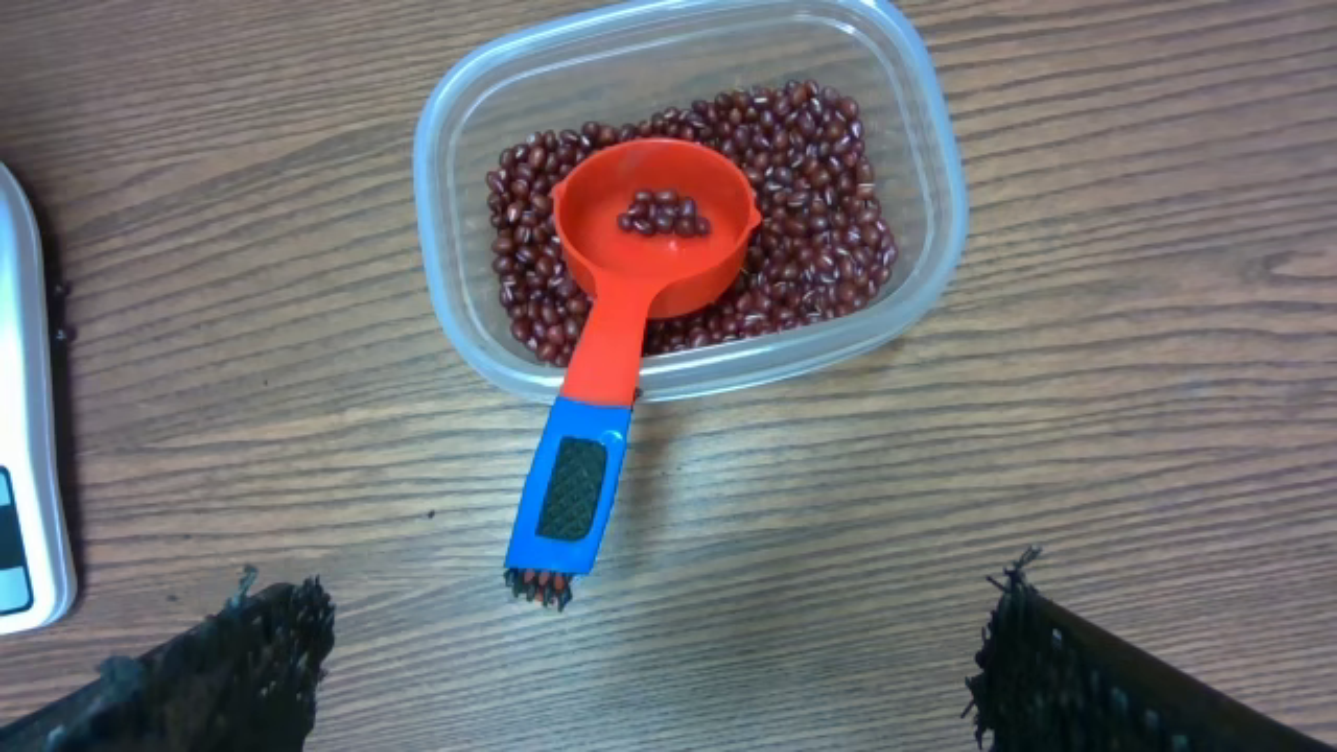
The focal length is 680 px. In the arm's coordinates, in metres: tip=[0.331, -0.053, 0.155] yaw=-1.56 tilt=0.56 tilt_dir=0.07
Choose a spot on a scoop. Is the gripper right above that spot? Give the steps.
Scoop: pixel (606, 387)
Going straight down, the gripper lands at: (681, 522)
Gap right in the image ≈ -0.019 m
Gap up in the image ≈ 0.041 m
Image right, in the arm's axes = (cos(yaw), sin(yaw)) = (cos(-1.56), sin(-1.56)) = (0.011, -1.000)
Image up, in the arm's axes = (-sin(yaw), cos(yaw)) = (1.000, 0.011)
Move = gap right × image right + gap up × image up = -0.019 × (0.011, -1.000) + 0.041 × (1.000, 0.011) = (0.041, 0.019) m
New position = tip + move = (0.331, -0.053) + (0.041, 0.019) = (0.372, -0.034) m
Distance to move = √(0.041² + 0.019²) = 0.045 m
Lined up (within 0.02 m)? 0.045 ≥ 0.02, so no
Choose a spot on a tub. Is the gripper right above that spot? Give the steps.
Tub: pixel (945, 199)
Going straight down, the gripper lands at: (681, 522)
Gap right in the image ≈ 0.076 m
Gap up in the image ≈ 0.097 m
Image right, in the arm's axes = (cos(yaw), sin(yaw)) = (cos(-1.56), sin(-1.56)) = (0.011, -1.000)
Image up, in the arm's axes = (-sin(yaw), cos(yaw)) = (1.000, 0.011)
Move = gap right × image right + gap up × image up = 0.076 × (0.011, -1.000) + 0.097 × (1.000, 0.011) = (0.098, -0.075) m
New position = tip + move = (0.331, -0.053) + (0.098, -0.075) = (0.429, -0.128) m
Distance to move = √(0.098² + (-0.075)²) = 0.123 m
Lined up (within 0.02 m)? 0.123 ≥ 0.02, so no
